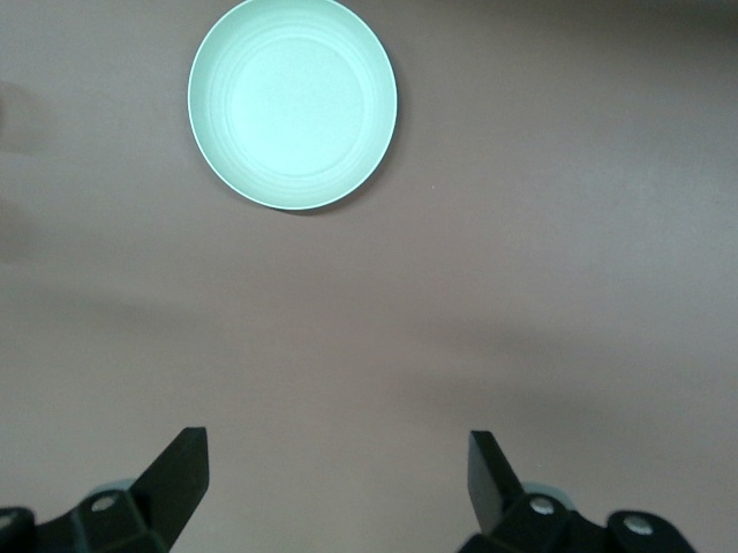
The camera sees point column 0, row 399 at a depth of 569 mm.
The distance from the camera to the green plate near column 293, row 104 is 502 mm.
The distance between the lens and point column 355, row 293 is 539 mm.
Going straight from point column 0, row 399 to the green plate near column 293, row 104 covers 529 mm.
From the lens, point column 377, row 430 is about 567 mm away.
